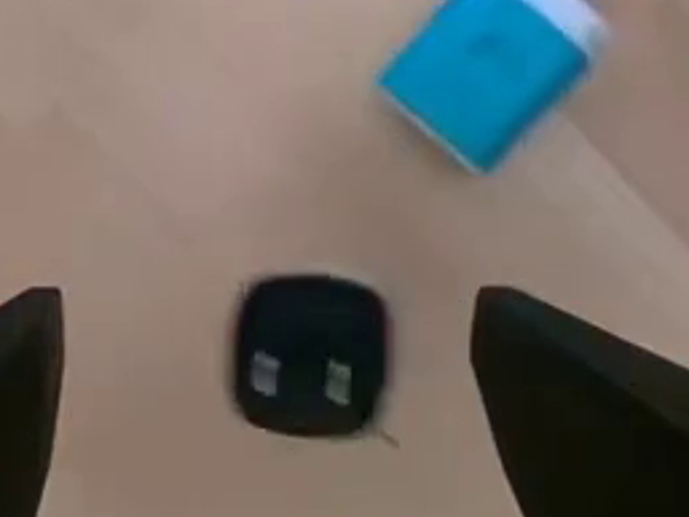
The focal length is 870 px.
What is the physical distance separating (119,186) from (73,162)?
0.040ft

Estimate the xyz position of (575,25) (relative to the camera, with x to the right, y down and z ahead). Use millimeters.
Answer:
(40, -42, 159)

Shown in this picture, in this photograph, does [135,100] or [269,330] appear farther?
[135,100]

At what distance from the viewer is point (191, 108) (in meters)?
0.191

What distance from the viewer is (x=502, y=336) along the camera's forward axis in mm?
104

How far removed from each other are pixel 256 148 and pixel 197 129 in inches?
0.55

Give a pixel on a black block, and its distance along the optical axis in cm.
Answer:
[309,354], 15.6 cm

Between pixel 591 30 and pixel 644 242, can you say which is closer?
pixel 591 30

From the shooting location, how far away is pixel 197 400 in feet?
0.644

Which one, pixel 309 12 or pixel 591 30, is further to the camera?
pixel 309 12

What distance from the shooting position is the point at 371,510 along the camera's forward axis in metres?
0.197

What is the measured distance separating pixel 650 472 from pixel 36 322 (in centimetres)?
5.9

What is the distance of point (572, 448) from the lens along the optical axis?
0.091 metres

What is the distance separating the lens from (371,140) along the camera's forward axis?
0.191m

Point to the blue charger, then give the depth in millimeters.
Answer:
(489, 57), 162 millimeters

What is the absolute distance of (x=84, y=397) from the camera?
197mm

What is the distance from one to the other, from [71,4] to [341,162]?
0.236ft

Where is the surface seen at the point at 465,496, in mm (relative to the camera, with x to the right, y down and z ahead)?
(24, 50, 197)

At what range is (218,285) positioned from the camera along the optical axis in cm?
19.4
